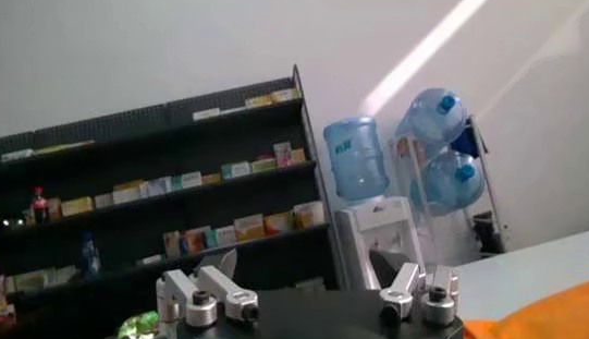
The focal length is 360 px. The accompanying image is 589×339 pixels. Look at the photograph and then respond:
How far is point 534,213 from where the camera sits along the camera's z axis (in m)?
2.07

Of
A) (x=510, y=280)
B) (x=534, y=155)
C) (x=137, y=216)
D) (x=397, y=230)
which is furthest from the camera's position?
(x=534, y=155)

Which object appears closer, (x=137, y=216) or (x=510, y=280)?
(x=510, y=280)

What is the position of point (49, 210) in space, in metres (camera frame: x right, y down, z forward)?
(-1.168, 0.197, 1.674)

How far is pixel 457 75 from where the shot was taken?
208.9 centimetres

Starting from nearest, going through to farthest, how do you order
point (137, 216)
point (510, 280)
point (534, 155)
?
point (510, 280) → point (137, 216) → point (534, 155)

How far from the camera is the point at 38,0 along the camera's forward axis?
194.1cm

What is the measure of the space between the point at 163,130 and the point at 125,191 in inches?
13.67

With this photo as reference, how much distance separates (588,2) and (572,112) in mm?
671

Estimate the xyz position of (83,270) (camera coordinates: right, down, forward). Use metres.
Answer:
(-1.012, 0.484, 1.682)

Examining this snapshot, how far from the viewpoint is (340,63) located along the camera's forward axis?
2040mm

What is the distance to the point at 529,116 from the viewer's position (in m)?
2.11

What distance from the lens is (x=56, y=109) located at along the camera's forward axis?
1.91 m

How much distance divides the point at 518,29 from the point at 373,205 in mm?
1465

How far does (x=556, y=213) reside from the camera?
6.818ft

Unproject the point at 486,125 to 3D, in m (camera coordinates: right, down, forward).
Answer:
(1.103, -0.250, 2.083)

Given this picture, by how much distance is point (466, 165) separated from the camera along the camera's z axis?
158.9cm

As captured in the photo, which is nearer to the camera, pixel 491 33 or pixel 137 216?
pixel 137 216

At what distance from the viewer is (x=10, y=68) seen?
1.91 meters

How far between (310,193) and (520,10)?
1.65 m

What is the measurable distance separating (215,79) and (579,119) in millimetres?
2131

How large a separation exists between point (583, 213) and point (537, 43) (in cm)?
102.5

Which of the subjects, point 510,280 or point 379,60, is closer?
point 510,280
